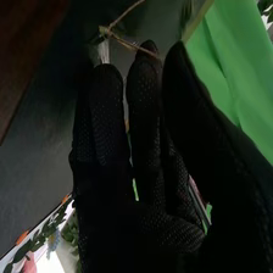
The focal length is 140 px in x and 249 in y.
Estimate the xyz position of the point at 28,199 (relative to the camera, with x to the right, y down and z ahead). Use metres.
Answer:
(-0.114, 0.038, 0.143)

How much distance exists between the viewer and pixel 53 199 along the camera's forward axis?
197mm

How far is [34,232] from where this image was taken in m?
0.21

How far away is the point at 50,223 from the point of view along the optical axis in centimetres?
24.9

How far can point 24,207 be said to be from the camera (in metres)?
0.15

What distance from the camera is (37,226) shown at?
206 mm

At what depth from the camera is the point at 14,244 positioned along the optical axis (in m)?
0.18

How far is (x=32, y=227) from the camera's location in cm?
19.3

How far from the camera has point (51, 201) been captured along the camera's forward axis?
20.0 cm

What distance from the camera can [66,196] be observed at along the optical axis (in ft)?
0.80

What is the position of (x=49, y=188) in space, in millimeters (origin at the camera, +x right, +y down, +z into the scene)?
(-108, 36, 167)

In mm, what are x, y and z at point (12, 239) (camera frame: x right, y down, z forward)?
(-151, 71, 165)
